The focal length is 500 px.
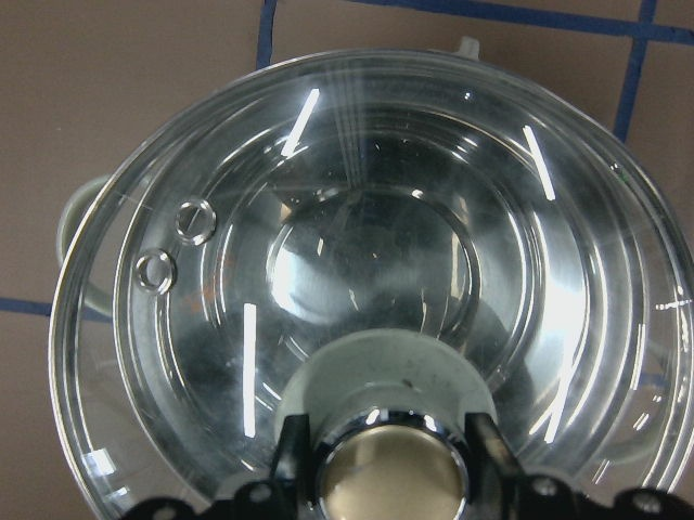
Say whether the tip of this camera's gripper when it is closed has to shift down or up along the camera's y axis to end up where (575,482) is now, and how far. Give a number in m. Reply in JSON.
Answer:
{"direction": "down", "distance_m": 0.041}

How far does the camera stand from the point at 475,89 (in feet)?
0.634

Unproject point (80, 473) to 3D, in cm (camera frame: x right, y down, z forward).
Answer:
(-10.1, 8.1, 19.0)

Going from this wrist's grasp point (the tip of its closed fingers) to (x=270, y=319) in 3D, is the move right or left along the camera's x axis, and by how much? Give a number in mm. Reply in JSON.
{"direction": "left", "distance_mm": 52}

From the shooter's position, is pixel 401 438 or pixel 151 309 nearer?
pixel 401 438

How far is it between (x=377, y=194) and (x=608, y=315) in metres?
0.120

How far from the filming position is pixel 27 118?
0.345 m

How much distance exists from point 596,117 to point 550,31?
0.064 metres

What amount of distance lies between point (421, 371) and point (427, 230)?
11.9 cm

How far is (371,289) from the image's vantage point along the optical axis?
0.267 metres

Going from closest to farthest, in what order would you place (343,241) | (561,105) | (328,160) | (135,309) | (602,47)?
(561,105)
(135,309)
(328,160)
(343,241)
(602,47)

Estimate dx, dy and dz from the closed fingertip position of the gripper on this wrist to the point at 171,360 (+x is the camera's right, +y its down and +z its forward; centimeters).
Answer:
(-9.2, -1.2, 6.8)

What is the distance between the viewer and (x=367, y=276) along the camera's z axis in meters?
0.265

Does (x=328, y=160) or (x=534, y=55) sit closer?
(x=328, y=160)

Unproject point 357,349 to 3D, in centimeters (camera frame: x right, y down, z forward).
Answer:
(0.3, 2.8, 15.9)

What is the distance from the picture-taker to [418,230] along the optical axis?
261mm

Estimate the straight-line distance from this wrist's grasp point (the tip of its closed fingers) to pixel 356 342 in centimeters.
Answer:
3.3

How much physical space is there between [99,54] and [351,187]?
21.3cm

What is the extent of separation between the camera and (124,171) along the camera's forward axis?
18.4cm

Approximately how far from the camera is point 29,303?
1.219ft

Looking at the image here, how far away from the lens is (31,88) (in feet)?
1.119

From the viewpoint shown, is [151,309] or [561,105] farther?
[151,309]

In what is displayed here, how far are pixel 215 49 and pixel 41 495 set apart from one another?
1.223 feet

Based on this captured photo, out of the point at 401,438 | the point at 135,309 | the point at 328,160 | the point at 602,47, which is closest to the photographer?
the point at 401,438

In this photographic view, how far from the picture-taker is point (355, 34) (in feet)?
1.083

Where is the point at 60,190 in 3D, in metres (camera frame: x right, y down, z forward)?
(-0.204, -0.049, 0.354)

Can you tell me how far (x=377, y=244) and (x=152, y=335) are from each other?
0.383ft
